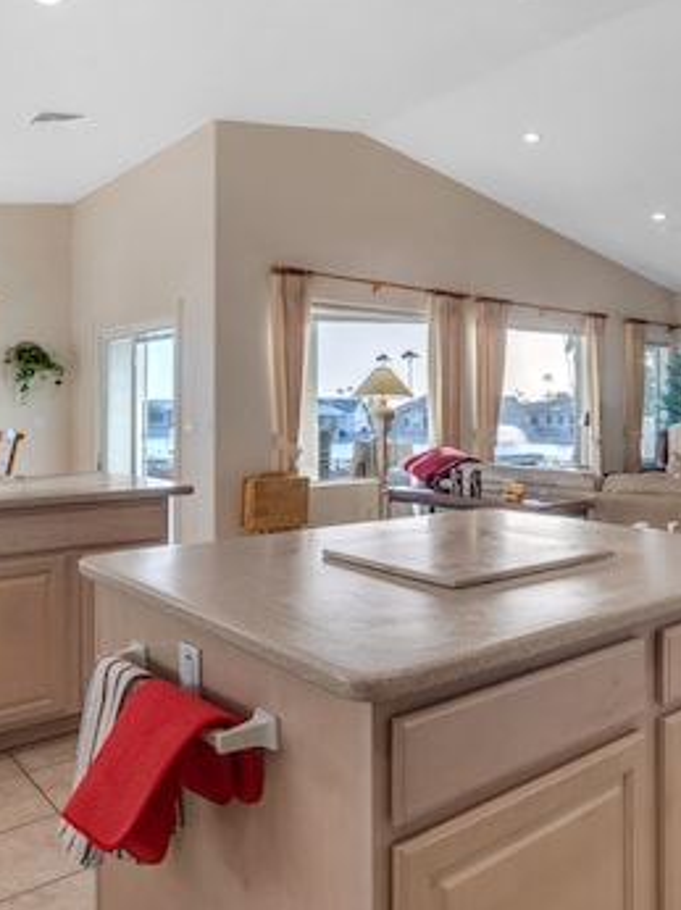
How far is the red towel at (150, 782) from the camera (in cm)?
122.5
